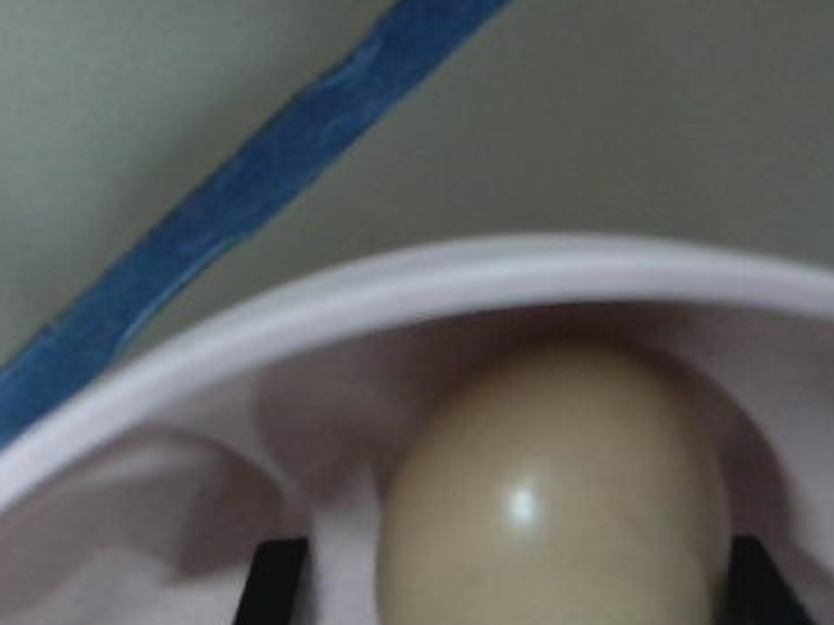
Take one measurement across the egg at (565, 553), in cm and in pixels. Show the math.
Real size ≈ 4.2 cm
Edge pixels: (377, 553), (724, 553)
Size in the image = 724 - 377 = 347 px
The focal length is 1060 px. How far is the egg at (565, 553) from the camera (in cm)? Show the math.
Depth = focal length * real size / size in the image = 1060 * 4.2 / 347 = 12.8 cm
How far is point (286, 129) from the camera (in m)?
0.14
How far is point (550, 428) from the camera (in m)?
0.13
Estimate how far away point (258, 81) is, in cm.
14.3
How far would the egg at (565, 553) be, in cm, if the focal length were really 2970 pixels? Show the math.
Depth = focal length * real size / size in the image = 2970 * 4.2 / 347 = 35.9 cm
